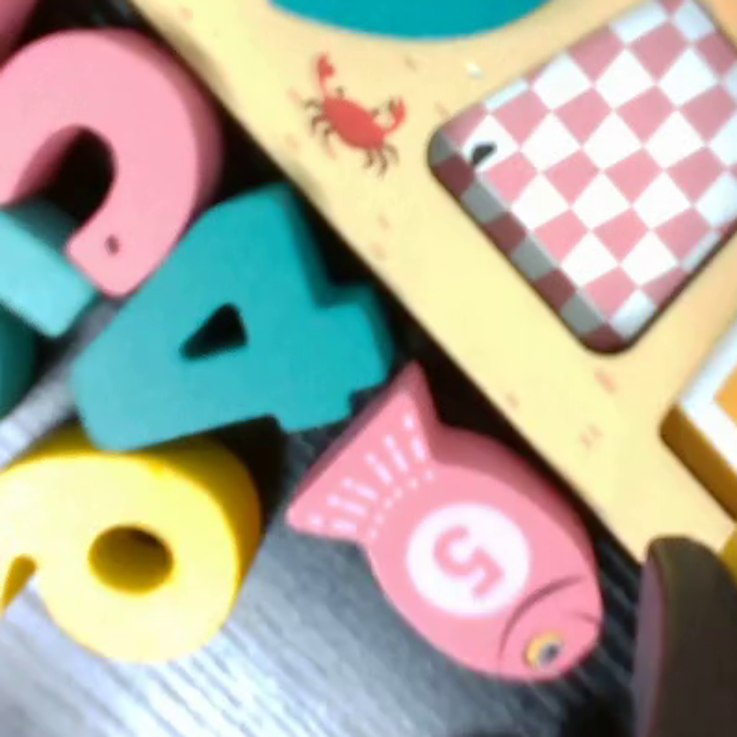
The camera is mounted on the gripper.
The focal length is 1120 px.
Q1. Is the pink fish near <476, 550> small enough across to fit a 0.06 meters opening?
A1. Yes.

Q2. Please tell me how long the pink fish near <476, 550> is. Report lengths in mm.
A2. 43 millimeters.

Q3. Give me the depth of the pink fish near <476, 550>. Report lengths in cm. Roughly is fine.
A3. 14 centimeters.

